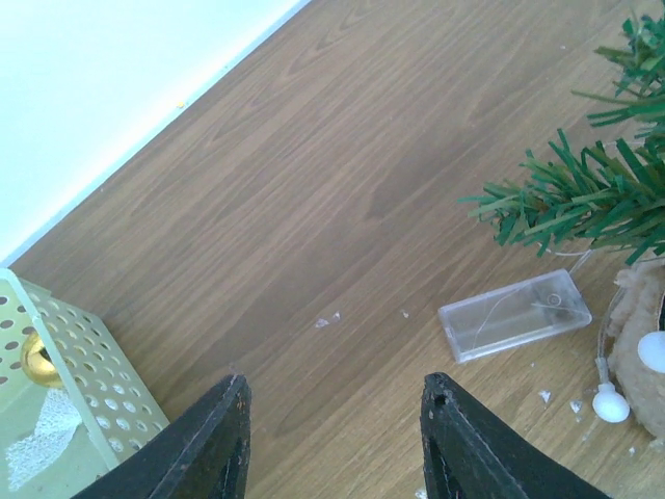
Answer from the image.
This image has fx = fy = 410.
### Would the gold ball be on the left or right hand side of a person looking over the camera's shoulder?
Left

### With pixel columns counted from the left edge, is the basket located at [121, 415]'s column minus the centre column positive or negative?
Negative

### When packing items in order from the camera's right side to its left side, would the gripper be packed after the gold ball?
No

